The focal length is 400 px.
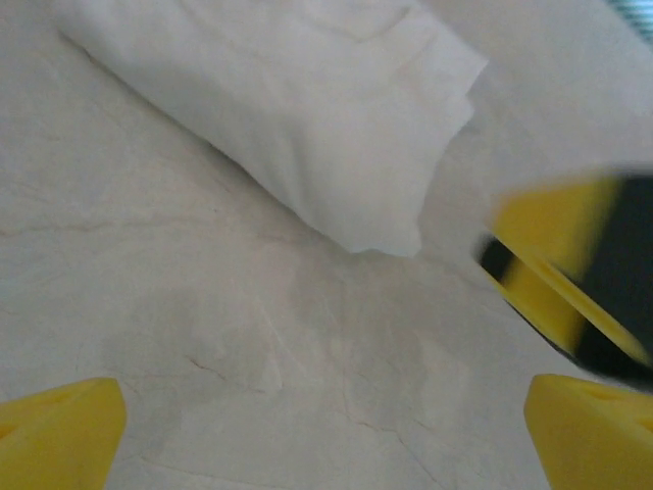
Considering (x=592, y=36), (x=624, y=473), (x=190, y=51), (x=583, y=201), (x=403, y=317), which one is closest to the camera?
(x=624, y=473)

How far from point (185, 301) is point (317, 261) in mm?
82

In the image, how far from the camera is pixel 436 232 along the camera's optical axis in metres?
0.288

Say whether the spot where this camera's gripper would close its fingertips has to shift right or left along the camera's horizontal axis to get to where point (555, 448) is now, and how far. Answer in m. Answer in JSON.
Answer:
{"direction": "right", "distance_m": 0.049}

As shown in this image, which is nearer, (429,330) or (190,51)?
(190,51)

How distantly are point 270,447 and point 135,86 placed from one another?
0.716ft

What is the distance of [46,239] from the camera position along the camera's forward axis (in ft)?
0.667

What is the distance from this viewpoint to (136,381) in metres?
0.208

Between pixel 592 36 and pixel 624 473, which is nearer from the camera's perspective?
pixel 624 473

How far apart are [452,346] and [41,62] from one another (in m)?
0.303

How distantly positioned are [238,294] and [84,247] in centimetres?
8.5

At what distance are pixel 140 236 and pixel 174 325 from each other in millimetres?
52

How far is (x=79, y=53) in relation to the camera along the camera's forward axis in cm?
22.2

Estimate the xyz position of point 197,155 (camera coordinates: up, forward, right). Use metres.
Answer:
(0.054, 0.237, -0.073)

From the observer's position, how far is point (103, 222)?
21.4 cm

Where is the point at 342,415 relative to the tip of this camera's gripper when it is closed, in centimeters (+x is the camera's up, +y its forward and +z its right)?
(-6.8, 15.0, 1.2)

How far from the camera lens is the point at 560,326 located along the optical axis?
7.47 inches

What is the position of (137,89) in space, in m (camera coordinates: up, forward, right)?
(0.089, 0.225, -0.104)

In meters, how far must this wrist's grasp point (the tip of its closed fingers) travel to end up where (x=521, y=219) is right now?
0.093

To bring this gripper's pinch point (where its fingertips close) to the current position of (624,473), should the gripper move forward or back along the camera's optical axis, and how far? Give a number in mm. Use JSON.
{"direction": "back", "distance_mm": 27}

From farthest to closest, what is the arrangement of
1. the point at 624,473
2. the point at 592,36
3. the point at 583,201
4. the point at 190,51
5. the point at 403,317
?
the point at 592,36
the point at 403,317
the point at 190,51
the point at 583,201
the point at 624,473

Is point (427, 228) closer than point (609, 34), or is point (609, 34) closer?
point (427, 228)

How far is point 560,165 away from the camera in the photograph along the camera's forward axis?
0.344 m

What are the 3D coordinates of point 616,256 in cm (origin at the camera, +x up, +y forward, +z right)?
(-0.3, 11.5, 8.6)

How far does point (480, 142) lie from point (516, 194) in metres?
0.192

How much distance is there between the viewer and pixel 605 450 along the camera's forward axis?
0.070m

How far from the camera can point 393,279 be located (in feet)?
0.886
